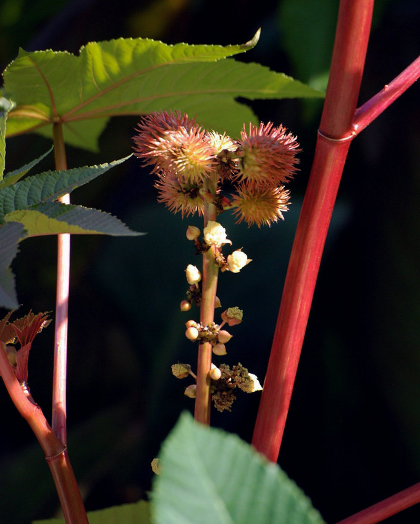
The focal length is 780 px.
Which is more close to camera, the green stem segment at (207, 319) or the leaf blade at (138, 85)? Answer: the green stem segment
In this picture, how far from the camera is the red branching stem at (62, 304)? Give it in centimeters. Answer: About 36.2 cm.
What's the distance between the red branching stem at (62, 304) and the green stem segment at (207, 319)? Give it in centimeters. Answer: I'd say 8.1 cm.
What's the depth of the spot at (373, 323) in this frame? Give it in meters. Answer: Roughly 0.466 m.
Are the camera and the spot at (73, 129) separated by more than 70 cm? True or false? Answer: False.
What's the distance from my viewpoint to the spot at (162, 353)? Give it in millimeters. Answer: Looks like 499 mm.
